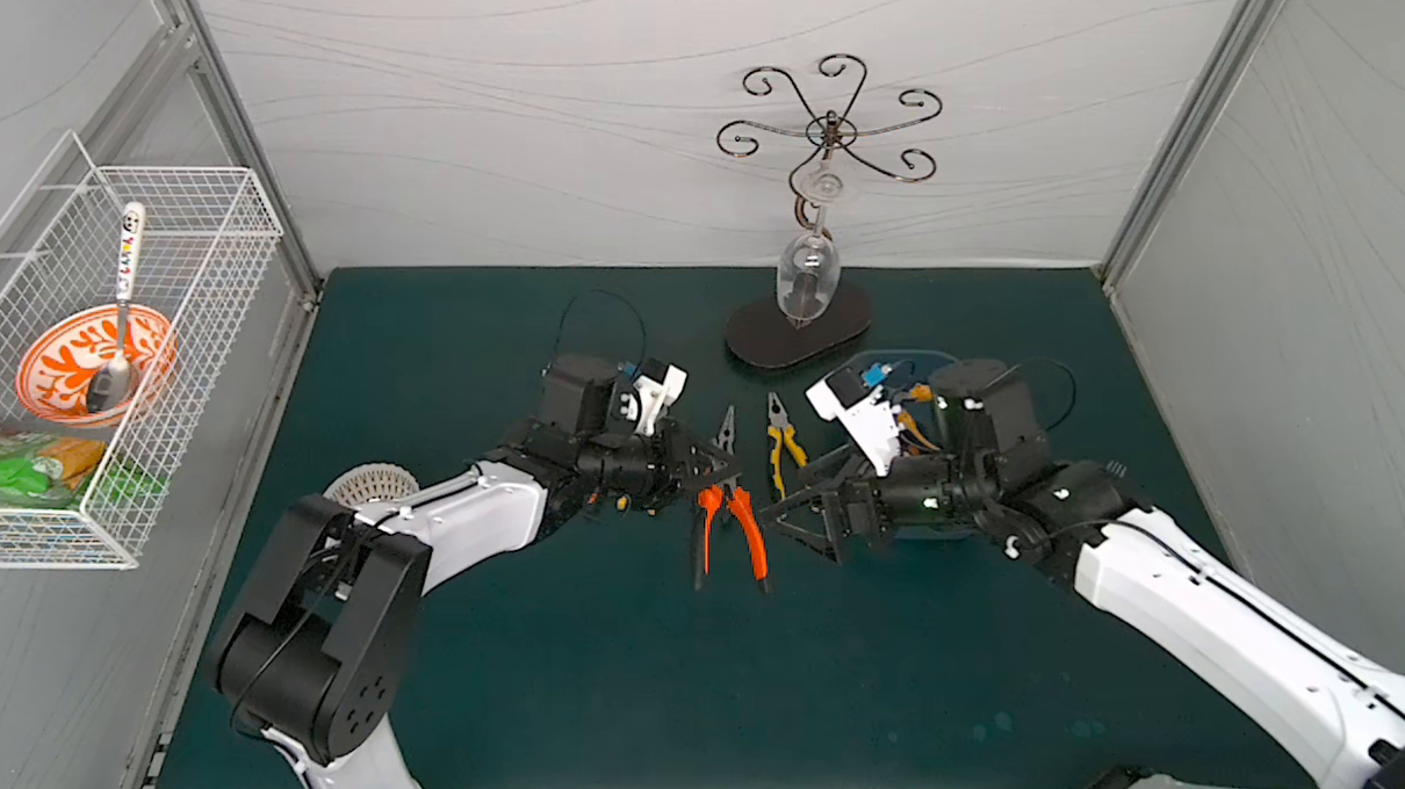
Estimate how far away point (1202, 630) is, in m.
0.493
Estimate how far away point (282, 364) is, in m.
1.198
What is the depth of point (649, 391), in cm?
85.9
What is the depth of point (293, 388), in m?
1.118
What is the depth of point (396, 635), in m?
0.488
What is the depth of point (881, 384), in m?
0.701
